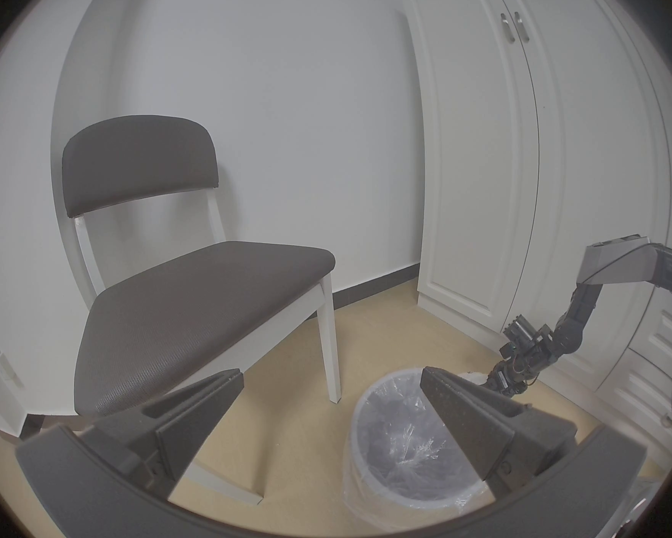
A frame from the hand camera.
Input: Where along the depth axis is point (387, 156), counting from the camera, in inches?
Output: 31.8 in
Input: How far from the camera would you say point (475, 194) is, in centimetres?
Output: 52.9 cm
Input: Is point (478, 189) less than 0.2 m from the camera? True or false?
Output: False
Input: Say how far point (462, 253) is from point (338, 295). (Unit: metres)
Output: 0.554 m
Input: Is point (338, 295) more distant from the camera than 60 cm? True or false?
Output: True
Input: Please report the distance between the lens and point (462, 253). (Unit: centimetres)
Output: 62.3 cm
